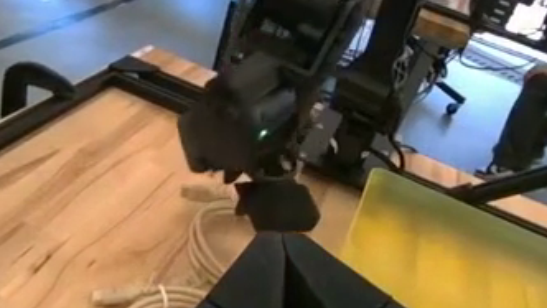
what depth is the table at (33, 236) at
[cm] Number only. 50.1
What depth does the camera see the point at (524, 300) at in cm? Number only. 61.6
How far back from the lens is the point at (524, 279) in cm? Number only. 65.2
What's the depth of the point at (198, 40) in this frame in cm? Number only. 347.8
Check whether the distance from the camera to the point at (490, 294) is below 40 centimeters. No.
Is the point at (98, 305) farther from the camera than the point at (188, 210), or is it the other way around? point at (188, 210)
